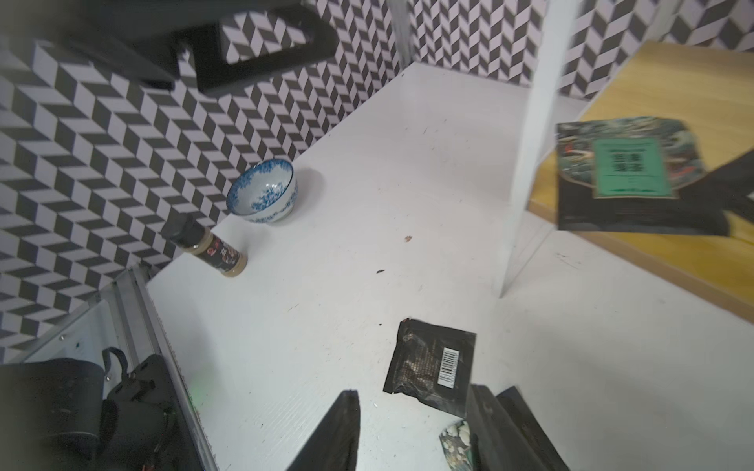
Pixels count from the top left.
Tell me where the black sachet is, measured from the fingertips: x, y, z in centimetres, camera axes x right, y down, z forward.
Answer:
3.8, 6.7, 18.7
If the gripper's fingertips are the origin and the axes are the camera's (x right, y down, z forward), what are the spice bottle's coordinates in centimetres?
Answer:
-25.0, -4.3, 26.1
